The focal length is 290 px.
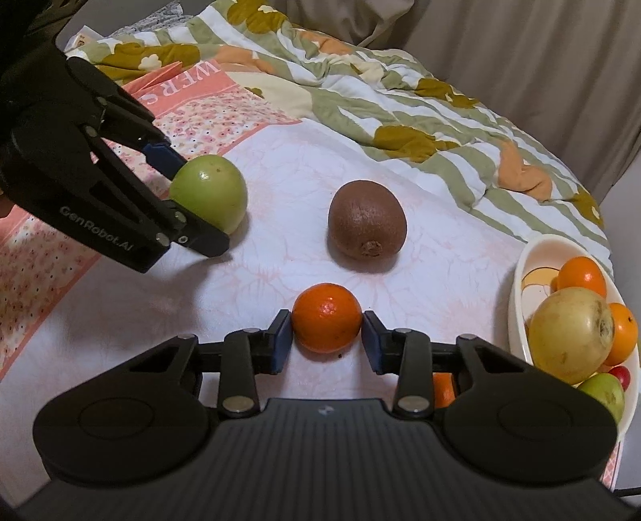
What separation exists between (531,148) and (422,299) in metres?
1.011

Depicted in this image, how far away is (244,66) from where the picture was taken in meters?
0.713

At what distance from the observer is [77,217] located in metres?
0.078

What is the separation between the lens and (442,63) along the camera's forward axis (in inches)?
41.20

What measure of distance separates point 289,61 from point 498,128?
0.696 meters

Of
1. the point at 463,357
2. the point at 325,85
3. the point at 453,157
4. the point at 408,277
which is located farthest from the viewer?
the point at 325,85

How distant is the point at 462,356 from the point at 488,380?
0.017m

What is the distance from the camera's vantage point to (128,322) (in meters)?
0.147

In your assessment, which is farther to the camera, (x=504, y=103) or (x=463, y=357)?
(x=504, y=103)

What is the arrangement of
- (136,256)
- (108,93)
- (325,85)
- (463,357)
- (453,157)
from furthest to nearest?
1. (325,85)
2. (453,157)
3. (108,93)
4. (136,256)
5. (463,357)

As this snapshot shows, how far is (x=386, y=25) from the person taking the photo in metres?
0.929

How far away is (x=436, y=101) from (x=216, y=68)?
2.437 feet

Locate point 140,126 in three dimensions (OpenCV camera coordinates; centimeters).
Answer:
(-11.6, -7.5, 15.2)

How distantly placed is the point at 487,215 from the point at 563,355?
50.8 centimetres

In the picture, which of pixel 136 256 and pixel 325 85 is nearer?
pixel 136 256

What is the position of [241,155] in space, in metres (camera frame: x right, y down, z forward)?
(-0.073, -0.080, 0.248)

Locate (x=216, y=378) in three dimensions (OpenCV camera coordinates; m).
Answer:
(-0.055, 0.068, 0.136)

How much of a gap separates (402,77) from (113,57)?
928mm

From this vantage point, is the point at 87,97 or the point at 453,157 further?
the point at 453,157

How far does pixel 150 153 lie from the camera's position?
16.3cm

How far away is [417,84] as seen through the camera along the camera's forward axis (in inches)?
34.30

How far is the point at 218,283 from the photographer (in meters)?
0.175

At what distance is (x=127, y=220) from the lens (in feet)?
0.308
